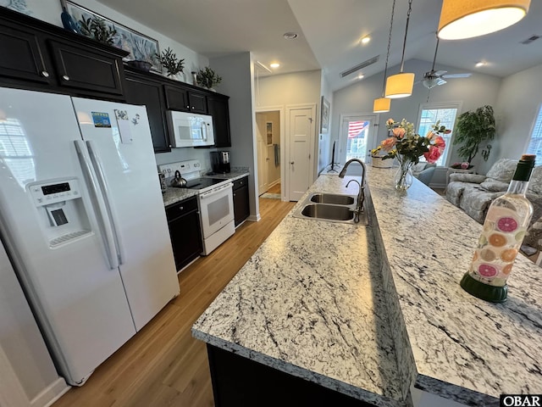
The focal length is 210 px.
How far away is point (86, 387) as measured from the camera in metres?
1.36

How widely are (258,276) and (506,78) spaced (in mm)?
7777

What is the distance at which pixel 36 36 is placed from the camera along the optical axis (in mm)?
1237

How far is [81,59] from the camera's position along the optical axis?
1445 millimetres

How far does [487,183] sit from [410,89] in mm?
3341

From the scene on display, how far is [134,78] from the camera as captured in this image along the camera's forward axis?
2061 millimetres

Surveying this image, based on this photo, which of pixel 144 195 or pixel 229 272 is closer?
pixel 144 195

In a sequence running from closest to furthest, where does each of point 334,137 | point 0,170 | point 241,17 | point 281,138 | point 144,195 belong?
point 0,170 → point 144,195 → point 241,17 → point 281,138 → point 334,137

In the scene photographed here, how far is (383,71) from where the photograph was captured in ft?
19.2

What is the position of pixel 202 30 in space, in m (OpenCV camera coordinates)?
(-0.79, -1.99, 2.47)

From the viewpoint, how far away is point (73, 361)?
4.17ft

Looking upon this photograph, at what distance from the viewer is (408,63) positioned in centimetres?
579

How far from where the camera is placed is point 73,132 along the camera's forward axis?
119 centimetres

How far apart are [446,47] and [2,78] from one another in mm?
6745

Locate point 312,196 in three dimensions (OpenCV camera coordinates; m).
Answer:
(0.40, -0.07, 2.03)

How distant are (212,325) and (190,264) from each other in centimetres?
212

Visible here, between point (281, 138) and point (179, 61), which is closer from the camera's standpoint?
point (179, 61)

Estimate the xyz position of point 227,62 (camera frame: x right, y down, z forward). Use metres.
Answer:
(-0.67, -2.16, 3.28)

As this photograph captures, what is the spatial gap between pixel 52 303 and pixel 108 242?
0.39 metres

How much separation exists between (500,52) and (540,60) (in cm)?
79

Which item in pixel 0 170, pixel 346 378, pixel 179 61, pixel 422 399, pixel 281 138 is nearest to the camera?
pixel 422 399

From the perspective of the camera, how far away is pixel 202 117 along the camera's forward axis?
286 cm
